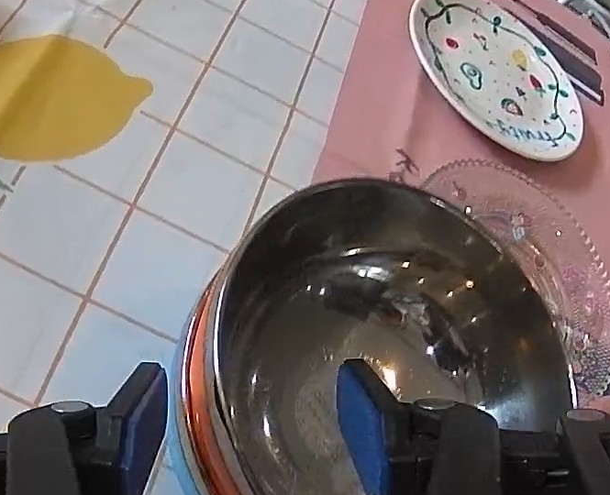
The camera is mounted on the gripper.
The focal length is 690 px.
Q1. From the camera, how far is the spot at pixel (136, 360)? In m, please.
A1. 0.250m

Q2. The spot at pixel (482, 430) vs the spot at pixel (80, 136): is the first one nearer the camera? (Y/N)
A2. Y

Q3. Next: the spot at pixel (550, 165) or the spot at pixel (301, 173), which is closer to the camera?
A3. the spot at pixel (301, 173)

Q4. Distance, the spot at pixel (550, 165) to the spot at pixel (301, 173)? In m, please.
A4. 0.195m

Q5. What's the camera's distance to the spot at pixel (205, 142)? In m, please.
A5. 0.314m

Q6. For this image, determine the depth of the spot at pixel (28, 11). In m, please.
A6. 0.302m

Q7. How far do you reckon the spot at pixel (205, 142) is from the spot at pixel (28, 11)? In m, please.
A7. 0.111m

